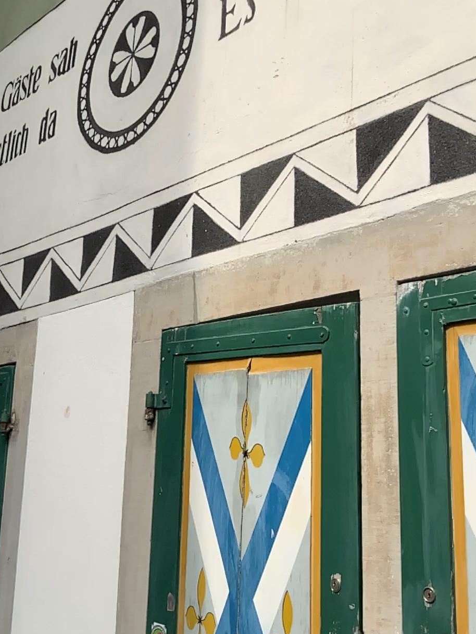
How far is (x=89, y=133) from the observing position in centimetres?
296

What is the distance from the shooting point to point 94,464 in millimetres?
2583

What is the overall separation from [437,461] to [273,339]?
56cm

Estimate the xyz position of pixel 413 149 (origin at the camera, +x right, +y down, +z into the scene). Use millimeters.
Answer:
(385, -368, 1807)

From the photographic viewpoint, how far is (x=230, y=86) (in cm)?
236

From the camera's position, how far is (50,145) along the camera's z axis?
3.16m

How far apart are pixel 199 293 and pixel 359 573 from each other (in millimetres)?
909

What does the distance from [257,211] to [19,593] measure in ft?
5.27

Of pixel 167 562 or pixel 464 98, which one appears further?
pixel 167 562

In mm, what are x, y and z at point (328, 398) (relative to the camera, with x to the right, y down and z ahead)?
(205, 185, 1901)

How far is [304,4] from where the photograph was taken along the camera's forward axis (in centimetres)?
215

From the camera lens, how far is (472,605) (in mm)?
1547

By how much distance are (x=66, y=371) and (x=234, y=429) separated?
89 cm

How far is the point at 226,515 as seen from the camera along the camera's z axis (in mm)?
2122

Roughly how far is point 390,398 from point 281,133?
783 mm

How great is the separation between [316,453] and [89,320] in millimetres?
1119

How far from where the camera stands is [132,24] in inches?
112

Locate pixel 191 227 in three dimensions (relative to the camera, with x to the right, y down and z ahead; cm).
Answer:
(-13, -26, 239)

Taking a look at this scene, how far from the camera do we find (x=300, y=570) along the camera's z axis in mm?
1889
